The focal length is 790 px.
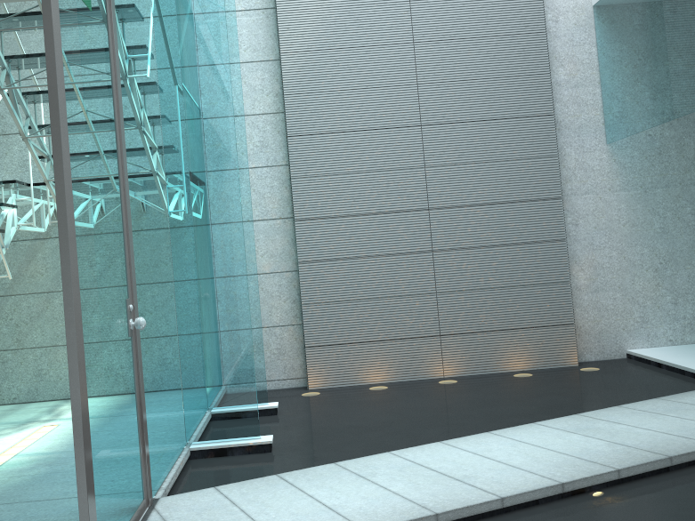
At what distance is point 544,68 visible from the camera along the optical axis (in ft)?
19.3

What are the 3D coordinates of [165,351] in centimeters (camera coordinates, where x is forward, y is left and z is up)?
(364, 84, -42)

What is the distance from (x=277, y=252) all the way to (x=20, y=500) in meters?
3.00

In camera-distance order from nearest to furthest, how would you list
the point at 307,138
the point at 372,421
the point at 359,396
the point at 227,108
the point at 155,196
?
the point at 155,196, the point at 227,108, the point at 372,421, the point at 359,396, the point at 307,138

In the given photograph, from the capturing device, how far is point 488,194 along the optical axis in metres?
5.84

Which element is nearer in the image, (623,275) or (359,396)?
(359,396)

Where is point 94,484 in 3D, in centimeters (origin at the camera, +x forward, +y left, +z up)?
(234, 75, -66)

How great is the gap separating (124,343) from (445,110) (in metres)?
3.63

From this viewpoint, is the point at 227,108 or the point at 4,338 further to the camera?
the point at 4,338

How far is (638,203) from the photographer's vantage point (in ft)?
20.0

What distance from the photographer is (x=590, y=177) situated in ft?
20.0

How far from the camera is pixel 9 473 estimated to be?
3.73m

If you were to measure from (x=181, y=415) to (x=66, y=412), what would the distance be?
1717 mm

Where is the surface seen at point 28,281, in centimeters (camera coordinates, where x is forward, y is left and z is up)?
(582, 239, -16)

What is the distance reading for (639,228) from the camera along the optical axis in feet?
20.0

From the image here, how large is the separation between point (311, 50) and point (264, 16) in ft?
1.65

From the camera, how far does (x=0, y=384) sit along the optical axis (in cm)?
581

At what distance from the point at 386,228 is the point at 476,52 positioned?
147 cm

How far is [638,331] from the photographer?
20.1ft

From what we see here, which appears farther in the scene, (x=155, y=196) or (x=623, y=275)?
(x=623, y=275)

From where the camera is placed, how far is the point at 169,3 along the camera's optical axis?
4015 mm

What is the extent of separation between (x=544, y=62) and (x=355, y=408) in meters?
2.92

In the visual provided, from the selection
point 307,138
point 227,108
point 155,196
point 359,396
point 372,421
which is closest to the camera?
point 155,196
